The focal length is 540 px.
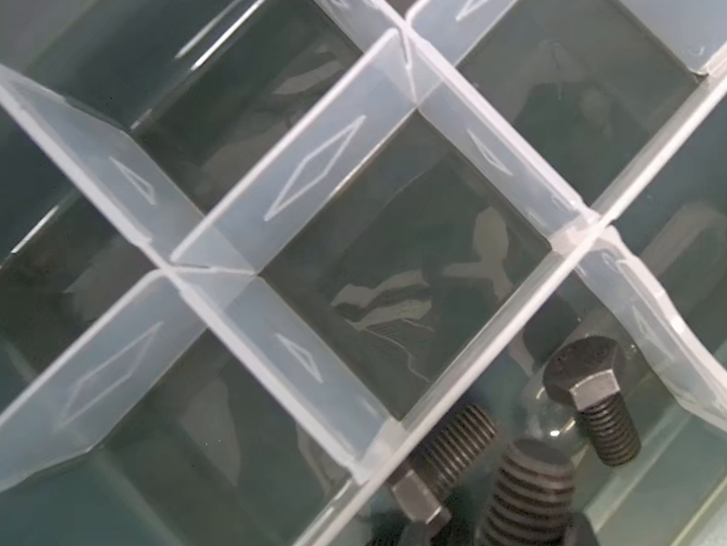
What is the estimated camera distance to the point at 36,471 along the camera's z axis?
0.17 meters

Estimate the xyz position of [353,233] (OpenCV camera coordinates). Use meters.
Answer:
(-0.001, -0.012, 0.177)

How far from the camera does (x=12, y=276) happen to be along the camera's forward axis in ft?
0.65

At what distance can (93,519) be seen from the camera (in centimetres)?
17.0

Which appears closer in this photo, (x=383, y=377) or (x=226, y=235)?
(x=226, y=235)

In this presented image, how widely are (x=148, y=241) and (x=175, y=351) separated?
0.06 m

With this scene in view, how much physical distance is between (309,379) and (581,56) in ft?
0.41

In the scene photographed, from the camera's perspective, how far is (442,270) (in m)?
0.17

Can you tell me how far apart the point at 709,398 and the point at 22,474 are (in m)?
0.17

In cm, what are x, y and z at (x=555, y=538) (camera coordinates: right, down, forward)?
(2.7, 3.4, 7.1)

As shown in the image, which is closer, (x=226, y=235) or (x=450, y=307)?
(x=226, y=235)

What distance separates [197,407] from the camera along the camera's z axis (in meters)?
0.18

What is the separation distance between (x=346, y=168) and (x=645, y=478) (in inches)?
4.85

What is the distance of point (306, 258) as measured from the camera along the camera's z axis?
0.18 m

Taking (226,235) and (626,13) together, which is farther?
(626,13)

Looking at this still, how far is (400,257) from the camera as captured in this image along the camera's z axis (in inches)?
6.85

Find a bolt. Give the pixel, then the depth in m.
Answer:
(521, 519), 0.072 m

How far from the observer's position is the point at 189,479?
0.18 meters
